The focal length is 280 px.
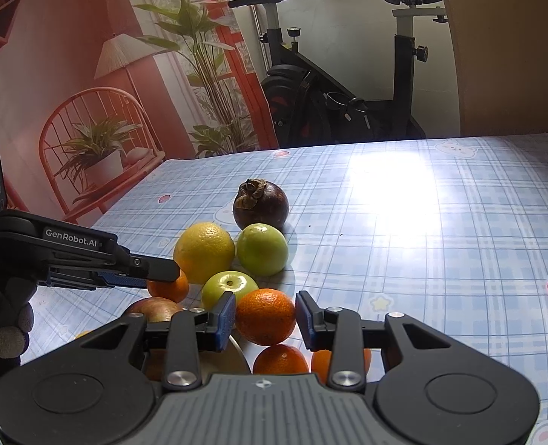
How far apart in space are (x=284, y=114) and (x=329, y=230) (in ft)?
3.55

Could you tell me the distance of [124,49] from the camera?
0.73 metres

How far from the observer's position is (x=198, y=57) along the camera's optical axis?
91.8cm

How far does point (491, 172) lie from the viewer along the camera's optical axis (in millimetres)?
269

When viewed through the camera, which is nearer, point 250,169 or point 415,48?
point 250,169

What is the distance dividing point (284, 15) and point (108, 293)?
1.47 metres

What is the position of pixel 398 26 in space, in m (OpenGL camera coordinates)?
(0.386, 0.596, -0.641)

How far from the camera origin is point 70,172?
75.4 centimetres

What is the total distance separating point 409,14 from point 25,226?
0.95 metres

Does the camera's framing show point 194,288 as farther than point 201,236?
Yes

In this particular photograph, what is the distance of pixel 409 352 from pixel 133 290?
31.9 cm

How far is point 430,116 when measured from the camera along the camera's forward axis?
1063mm

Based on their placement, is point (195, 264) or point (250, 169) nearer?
point (195, 264)

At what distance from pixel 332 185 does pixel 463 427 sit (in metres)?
0.33

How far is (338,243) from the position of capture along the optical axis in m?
0.27

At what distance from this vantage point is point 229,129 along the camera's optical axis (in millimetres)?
1099

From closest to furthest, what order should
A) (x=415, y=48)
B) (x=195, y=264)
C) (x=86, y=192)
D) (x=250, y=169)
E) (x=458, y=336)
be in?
(x=458, y=336)
(x=195, y=264)
(x=250, y=169)
(x=415, y=48)
(x=86, y=192)

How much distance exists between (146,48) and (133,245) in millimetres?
799

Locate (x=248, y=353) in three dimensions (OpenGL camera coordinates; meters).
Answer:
(-0.019, -0.099, -0.198)

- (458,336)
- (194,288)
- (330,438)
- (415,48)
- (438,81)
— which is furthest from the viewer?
(438,81)

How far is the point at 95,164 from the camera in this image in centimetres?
80.7

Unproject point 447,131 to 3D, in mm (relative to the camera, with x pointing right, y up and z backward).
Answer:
(781, 412, -1046)

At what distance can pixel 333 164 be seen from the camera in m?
0.40
